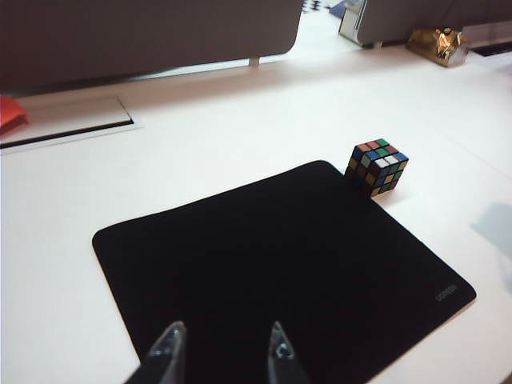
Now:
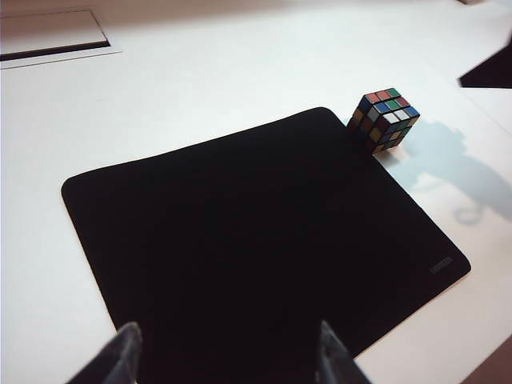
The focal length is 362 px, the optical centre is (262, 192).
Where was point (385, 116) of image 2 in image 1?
[376, 161]
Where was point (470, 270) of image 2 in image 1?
[475, 296]
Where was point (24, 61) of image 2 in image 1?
[62, 139]
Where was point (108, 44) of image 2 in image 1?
[132, 122]
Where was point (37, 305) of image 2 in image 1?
[71, 341]
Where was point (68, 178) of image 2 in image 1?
[98, 230]
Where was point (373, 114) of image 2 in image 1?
[365, 160]
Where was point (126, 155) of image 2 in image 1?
[148, 210]
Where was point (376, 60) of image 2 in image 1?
[367, 118]
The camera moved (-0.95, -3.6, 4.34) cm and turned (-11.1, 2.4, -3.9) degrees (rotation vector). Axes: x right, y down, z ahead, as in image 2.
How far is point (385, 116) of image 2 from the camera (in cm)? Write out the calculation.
Same point in image 1: (376, 161)
Lens distortion: small
With the camera's turn undone = (376, 161) rotated by (11.1, -2.4, 3.9) degrees = (367, 97)
Disparity in y = 97 - 116 = -19 px
Pixels from centre = 97 - 192 = -95 px
Depth = (focal length * move down - pixels from centre * move ahead) / disparity = (362 * (-3.6) - (-95) * 4.34) / (-19) = (-1303.2 - (-412.3)) / (-19) = -890.9 / (-19) = 46.9 cm
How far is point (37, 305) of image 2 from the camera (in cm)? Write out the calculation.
Same point in image 1: (71, 341)
Lens distortion: small
With the camera's turn undone = (71, 341) rotated by (11.1, -2.4, 3.9) degrees = (55, 254)
Disparity in y = 254 - 305 = -51 px
Pixels from centre = 254 - 192 = 62 px
Depth = (focal length * move down - pixels from centre * move ahead) / disparity = (362 * (-3.6) - 62 * 4.34) / (-51) = (-1303.2 - 269.08) / (-51) = -1572.28 / (-51) = 30.8 cm
